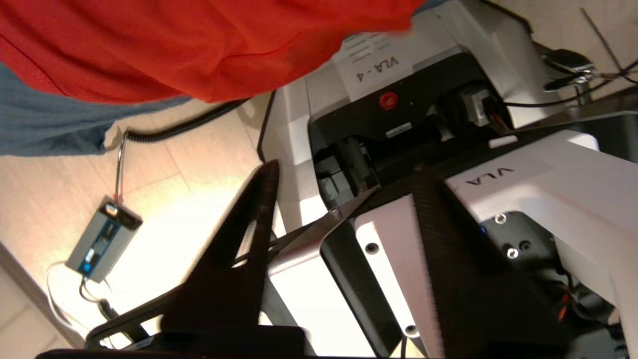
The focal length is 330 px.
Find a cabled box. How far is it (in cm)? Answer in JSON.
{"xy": [102, 240], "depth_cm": 88.1}
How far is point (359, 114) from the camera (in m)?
0.500
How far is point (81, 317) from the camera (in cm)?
102.3
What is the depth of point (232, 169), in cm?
84.0
